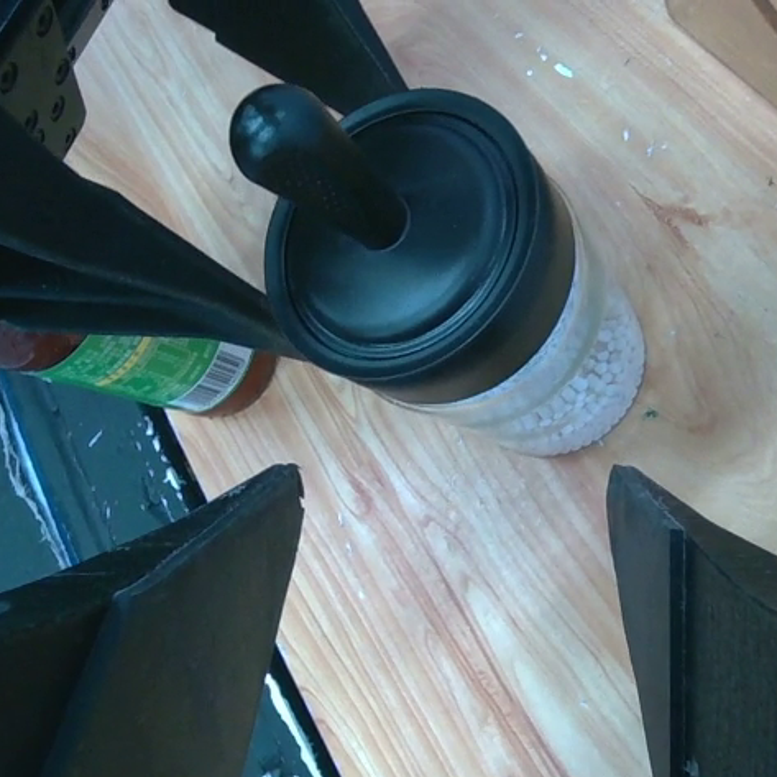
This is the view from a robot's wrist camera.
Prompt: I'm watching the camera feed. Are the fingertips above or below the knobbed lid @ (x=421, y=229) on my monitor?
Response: below

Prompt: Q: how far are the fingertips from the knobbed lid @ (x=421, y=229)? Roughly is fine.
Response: 5 cm

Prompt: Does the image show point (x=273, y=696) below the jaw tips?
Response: yes

